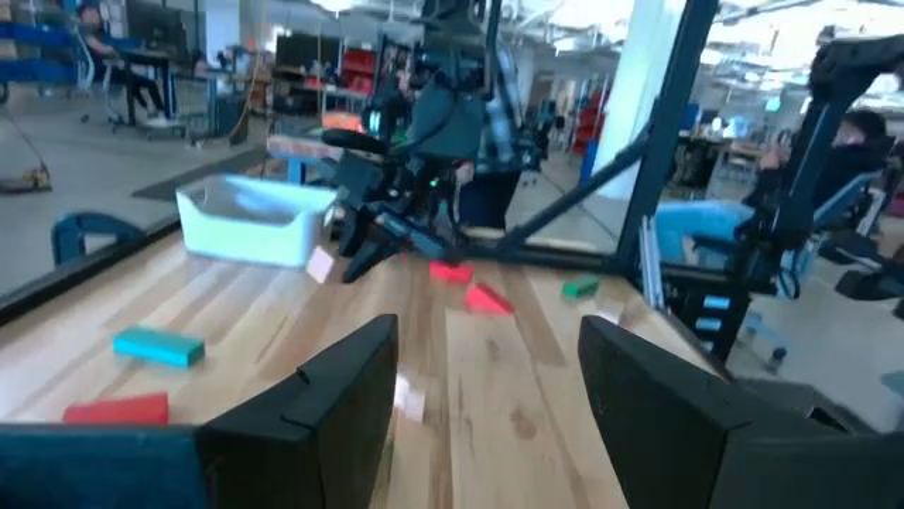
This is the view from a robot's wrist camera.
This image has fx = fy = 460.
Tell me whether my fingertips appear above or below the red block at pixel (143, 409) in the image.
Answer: above
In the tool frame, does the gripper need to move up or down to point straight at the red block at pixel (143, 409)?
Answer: down
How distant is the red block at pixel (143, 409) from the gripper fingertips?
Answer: approx. 33.4 centimetres
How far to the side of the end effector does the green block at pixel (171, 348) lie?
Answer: left by 26.2 centimetres
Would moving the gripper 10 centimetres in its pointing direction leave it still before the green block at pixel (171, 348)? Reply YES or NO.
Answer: YES
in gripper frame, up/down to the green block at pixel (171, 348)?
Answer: down by 15.6 centimetres
